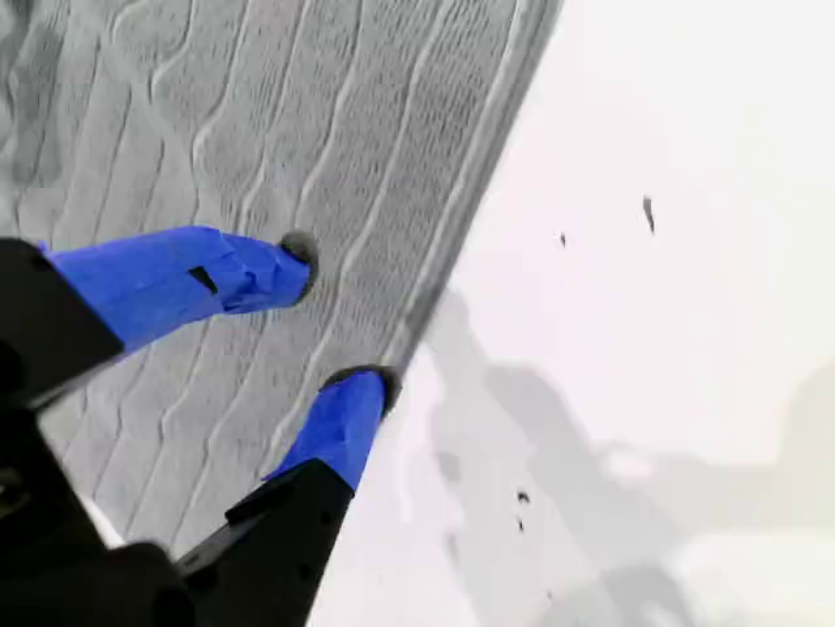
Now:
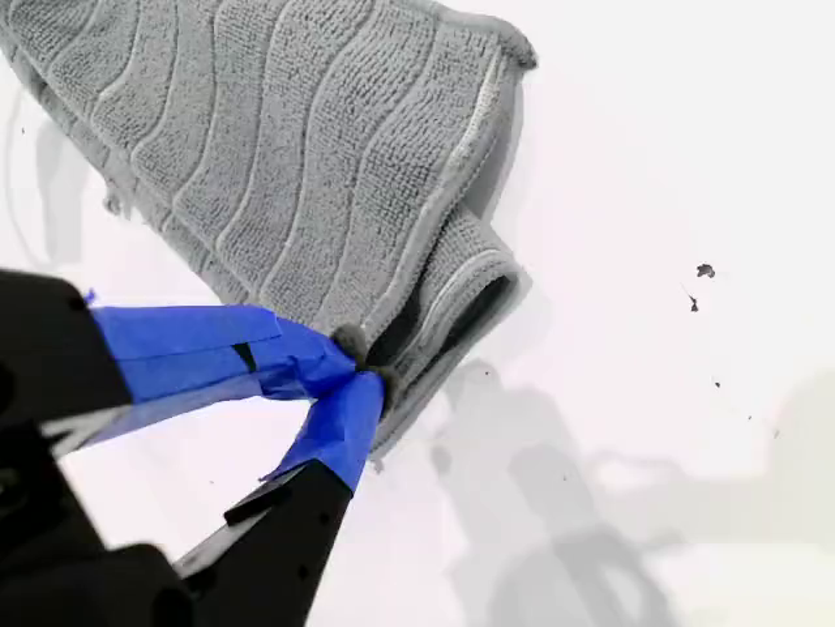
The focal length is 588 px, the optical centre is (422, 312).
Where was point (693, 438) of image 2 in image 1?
out of view
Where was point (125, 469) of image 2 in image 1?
out of view
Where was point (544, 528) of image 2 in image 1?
out of view
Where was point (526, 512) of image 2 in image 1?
out of view
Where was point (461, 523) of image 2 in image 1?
out of view
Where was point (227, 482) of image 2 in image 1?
out of view
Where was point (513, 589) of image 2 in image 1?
out of view
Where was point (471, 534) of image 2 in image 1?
out of view
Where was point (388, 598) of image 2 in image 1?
out of view
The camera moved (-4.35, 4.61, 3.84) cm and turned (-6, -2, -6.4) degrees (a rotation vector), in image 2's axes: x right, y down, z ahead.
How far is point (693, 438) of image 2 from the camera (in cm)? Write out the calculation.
Match in image 1: out of view, so can't triangulate
Depth ≈ 13.6 cm
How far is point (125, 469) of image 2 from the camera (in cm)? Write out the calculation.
Match in image 1: out of view, so can't triangulate
Depth ≈ 26.2 cm
